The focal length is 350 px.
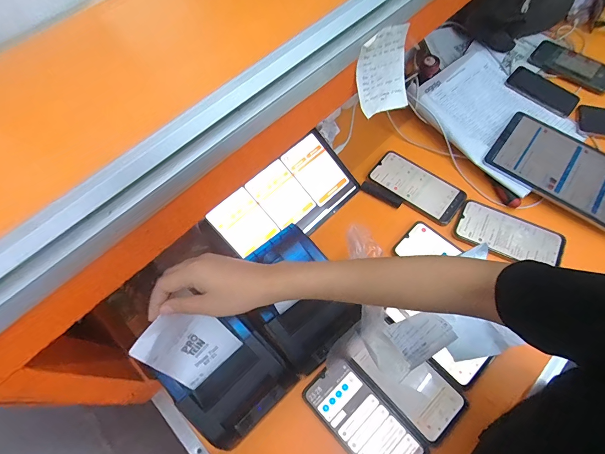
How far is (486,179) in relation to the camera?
0.588m

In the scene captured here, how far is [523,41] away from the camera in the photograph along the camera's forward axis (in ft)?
2.438

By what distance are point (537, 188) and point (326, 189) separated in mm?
363

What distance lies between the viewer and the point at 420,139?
2.123 ft

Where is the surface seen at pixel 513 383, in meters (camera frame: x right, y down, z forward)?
(0.288, 0.213, 0.441)

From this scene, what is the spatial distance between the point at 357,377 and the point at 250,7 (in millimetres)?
537

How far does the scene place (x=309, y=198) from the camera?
607 mm

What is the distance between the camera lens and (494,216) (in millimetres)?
564

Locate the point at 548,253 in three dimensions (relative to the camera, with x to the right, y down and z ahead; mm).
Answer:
(401, 43, 522)

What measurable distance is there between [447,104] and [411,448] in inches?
23.18

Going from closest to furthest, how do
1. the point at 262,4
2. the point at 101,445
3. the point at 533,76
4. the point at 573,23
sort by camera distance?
the point at 262,4, the point at 101,445, the point at 533,76, the point at 573,23

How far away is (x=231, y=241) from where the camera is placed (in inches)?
22.49

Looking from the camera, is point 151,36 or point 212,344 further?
point 151,36

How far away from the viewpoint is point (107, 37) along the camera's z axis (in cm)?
47.5

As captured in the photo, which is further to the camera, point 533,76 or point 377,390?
point 533,76

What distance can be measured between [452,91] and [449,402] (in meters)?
0.572

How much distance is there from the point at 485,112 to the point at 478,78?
9.4 cm

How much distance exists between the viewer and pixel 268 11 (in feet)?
1.612

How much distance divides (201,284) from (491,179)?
51.6 cm

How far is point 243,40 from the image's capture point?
1.658 feet

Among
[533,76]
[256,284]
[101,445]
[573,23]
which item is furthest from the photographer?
[573,23]

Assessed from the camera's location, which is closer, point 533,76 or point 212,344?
point 212,344

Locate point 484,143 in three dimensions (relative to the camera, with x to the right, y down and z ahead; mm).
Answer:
(344, -157, 617)
